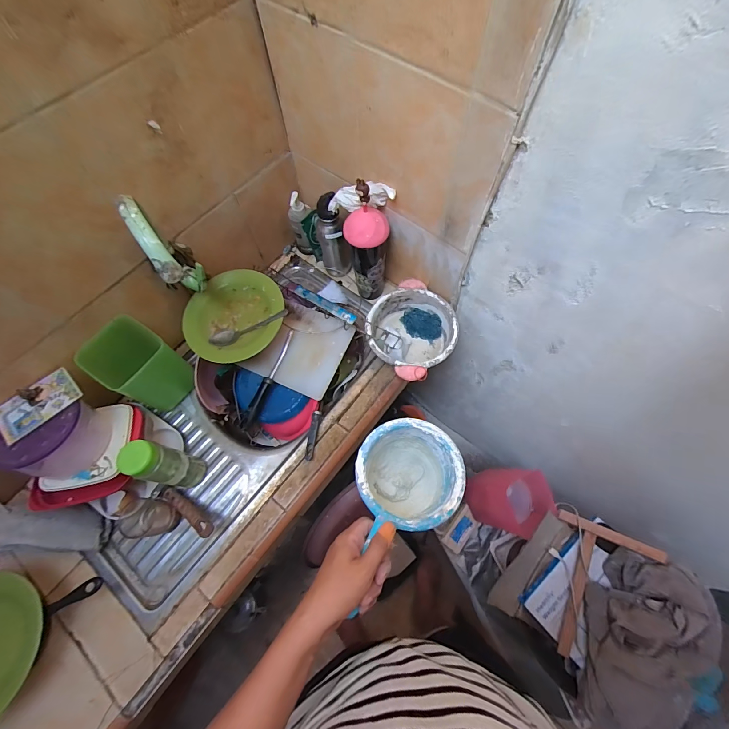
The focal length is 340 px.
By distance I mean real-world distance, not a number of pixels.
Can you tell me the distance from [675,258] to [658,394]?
0.352 m

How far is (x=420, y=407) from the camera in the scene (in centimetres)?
147.7

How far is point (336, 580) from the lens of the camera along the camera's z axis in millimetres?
385

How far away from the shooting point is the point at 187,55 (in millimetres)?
524

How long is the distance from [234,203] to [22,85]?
0.342 m

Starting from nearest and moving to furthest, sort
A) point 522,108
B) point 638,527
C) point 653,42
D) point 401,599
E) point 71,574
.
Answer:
point 653,42
point 522,108
point 71,574
point 638,527
point 401,599

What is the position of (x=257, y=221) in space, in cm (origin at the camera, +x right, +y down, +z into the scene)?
(-25.6, -34.3, 81.4)

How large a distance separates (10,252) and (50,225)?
3.79 inches

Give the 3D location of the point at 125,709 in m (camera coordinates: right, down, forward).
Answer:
(-0.441, 0.636, 0.627)

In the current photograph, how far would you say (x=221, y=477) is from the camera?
76.4 centimetres

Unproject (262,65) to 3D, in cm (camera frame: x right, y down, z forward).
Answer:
(-18.6, -54.8, 62.3)

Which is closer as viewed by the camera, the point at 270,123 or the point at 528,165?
the point at 528,165

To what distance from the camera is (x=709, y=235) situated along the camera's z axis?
1.260 ft

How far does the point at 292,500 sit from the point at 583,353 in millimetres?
646

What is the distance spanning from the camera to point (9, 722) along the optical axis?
65.5 centimetres

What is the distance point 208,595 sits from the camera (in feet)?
2.198

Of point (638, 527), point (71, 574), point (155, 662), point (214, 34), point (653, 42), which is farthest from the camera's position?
point (638, 527)

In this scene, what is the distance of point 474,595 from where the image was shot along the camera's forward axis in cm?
89.4

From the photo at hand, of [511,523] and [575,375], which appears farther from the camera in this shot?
[511,523]

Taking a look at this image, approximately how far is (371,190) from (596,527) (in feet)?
2.914

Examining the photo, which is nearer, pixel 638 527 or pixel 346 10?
pixel 346 10

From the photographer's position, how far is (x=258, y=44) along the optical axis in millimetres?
596

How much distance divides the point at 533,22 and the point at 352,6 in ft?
0.850
